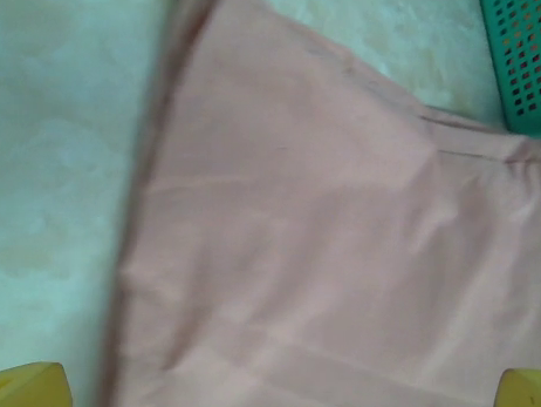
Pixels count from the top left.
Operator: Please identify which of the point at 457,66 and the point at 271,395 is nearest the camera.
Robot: point at 271,395
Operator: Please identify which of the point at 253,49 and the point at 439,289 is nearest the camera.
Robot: point at 253,49
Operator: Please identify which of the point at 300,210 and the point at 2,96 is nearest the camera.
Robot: point at 2,96
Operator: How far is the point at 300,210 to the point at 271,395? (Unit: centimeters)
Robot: 11.0
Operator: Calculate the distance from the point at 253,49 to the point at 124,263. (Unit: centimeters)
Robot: 15.7
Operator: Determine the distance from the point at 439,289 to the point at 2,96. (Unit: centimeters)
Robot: 30.7
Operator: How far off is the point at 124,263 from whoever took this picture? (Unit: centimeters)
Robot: 22.1
